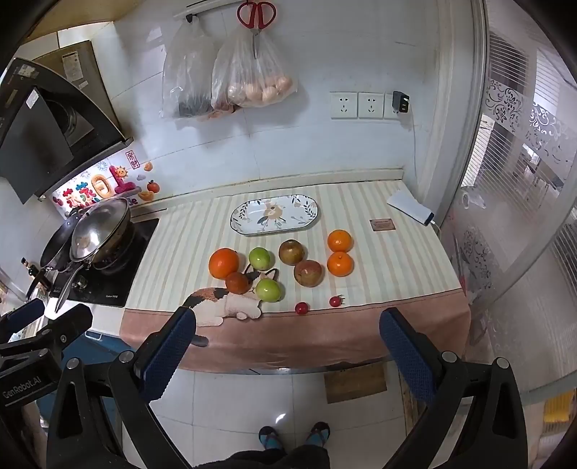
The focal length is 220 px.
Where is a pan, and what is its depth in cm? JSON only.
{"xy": [99, 232], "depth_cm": 55.1}
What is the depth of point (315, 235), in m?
0.65
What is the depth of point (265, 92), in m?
0.48
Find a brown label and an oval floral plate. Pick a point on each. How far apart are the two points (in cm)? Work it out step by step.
Brown label: at (383, 223), depth ≈ 64.3 cm
Oval floral plate: at (283, 212), depth ≈ 71.7 cm
Gap in the image plane ≈ 31.1 cm
Depth gap = 71.7 − 64.3 = 7.4 cm
Straight-line distance = √(gap in the image plane² + depth gap²) = √(31.1² + 7.4²) = 32.0 cm
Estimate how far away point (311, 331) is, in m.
0.47
